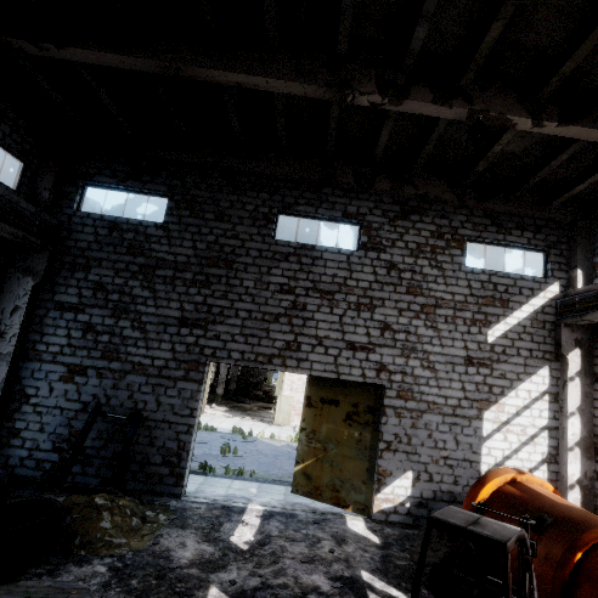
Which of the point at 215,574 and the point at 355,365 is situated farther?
the point at 355,365

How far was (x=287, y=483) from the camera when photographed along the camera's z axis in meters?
15.5

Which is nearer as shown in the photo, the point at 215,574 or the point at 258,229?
the point at 215,574

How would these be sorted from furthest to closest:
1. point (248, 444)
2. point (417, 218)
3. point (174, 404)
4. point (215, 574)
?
point (248, 444) → point (417, 218) → point (174, 404) → point (215, 574)

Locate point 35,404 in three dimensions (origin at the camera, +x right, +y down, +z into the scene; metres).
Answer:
(-7.61, 3.05, 12.01)

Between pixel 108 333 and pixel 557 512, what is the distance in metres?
12.2

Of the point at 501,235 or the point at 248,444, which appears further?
the point at 248,444

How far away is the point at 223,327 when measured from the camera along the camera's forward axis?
40.3 feet

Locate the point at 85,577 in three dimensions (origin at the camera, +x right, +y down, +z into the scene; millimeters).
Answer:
(-3737, 4917, 7297)

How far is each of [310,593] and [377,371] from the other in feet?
19.8

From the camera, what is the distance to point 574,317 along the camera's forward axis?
11.2m

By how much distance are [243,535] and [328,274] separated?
7.49 metres

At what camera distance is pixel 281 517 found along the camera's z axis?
1092cm

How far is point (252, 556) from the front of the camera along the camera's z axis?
29.2 feet

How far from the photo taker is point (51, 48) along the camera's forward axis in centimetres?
874

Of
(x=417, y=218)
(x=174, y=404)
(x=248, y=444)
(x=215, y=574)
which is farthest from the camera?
(x=248, y=444)

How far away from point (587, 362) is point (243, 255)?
37.0 ft

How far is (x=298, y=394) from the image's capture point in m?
30.2

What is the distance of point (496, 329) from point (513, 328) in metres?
0.57

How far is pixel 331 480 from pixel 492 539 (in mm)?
8287

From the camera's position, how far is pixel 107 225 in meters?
12.9

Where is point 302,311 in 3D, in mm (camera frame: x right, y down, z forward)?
(126, 394, 12320)

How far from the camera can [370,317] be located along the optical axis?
40.2 feet
